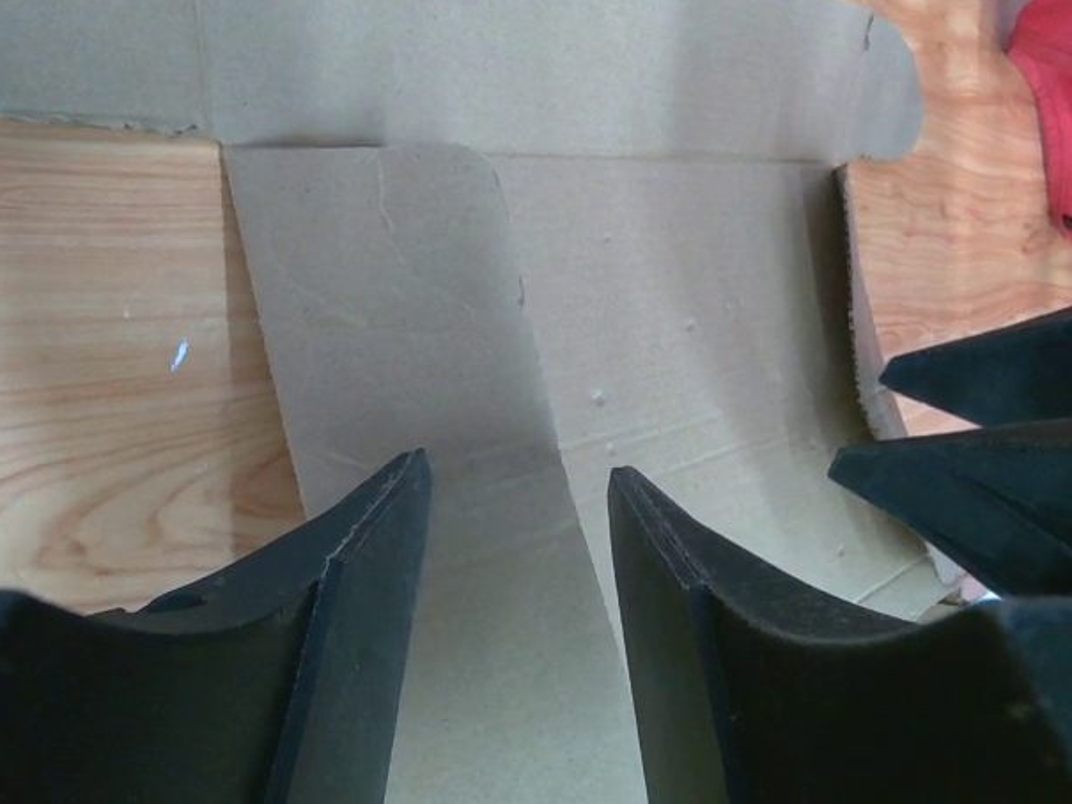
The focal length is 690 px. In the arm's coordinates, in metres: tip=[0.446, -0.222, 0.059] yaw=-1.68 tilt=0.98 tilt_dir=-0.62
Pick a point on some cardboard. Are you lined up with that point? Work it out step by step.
Cardboard: pixel (530, 52)
Where the gripper would land, going straight down: (428, 447)
Error right in the picture ~ 0.034 m
Error up in the picture ~ 0.111 m
Picture right, in the arm's axes = (cos(yaw), sin(yaw)) = (cos(-1.68), sin(-1.68)) = (-0.109, -0.994)
Picture up, in the arm's axes = (-sin(yaw), cos(yaw)) = (0.994, -0.109)
Move = error right * picture right + error up * picture up = 0.034 * (-0.109, -0.994) + 0.111 * (0.994, -0.109) = (0.107, -0.046) m
Goal = tip + move = (0.446, -0.222) + (0.107, -0.046) = (0.553, -0.268) m
Length of the move = sqrt(0.107**2 + (-0.046)**2) = 0.116 m
Lined up (within 0.02 m)? 0.116 >= 0.02, so no
